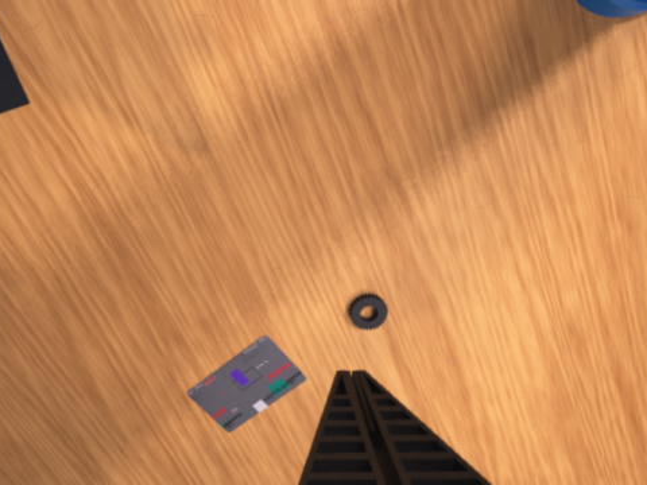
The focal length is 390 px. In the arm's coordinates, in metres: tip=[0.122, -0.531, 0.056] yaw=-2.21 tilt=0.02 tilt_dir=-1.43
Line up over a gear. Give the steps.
Gear: pixel (371, 319)
Going straight down, the gripper lands at: (309, 254)
Offset right in the image ≈ 0.047 m
Offset up in the image ≈ -0.051 m
Image right, in the arm's axes = (cos(yaw), sin(yaw)) = (cos(-2.21), sin(-2.21)) = (-0.597, -0.803)
Image up, in the arm's axes = (-sin(yaw), cos(yaw)) = (0.803, -0.597)
Move = offset right × image right + offset up × image up = 0.047 × (-0.597, -0.803) + (-0.051) × (0.803, -0.597) = (-0.069, -0.007) m
Target = tip + move = (0.122, -0.531) + (-0.069, -0.007) = (0.053, -0.538) m
Length of the move = √((-0.069)² + (-0.007)²) = 0.069 m
Lined up already (within 0.02 m)? 0.069 ≥ 0.02, so no
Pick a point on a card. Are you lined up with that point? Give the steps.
Card: pixel (247, 384)
Going straight down, the gripper lands at: (309, 254)
Offset right in the image ≈ -0.049 m
Offset up in the image ≈ -0.111 m
Image right, in the arm's axes = (cos(yaw), sin(yaw)) = (cos(-2.21), sin(-2.21)) = (-0.597, -0.803)
Image up, in the arm's axes = (-sin(yaw), cos(yaw)) = (0.803, -0.597)
Move = offset right × image right + offset up × image up = -0.049 × (-0.597, -0.803) + (-0.111) × (0.803, -0.597) = (-0.060, 0.106) m
Target = tip + move = (0.122, -0.531) + (-0.060, 0.106) = (0.062, -0.425) m
Length of the move = √((-0.060)² + 0.106²) = 0.122 m
Lined up (within 0.02 m)? 0.122 ≥ 0.02, so no
